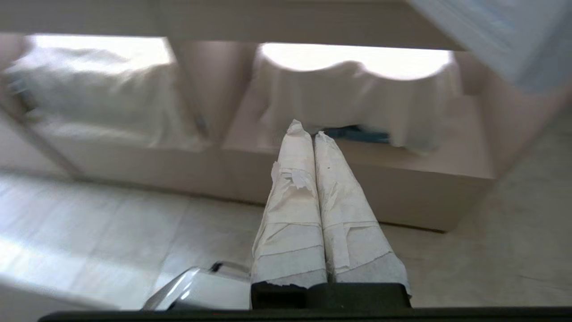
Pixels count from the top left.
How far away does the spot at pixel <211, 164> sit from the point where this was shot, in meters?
1.059 m
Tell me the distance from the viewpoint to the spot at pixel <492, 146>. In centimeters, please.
83.5 cm
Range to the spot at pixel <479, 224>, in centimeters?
115.4 cm
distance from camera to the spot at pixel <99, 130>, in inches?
41.5 in
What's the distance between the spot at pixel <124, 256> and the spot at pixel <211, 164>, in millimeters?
577 mm
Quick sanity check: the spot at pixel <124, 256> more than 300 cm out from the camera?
No
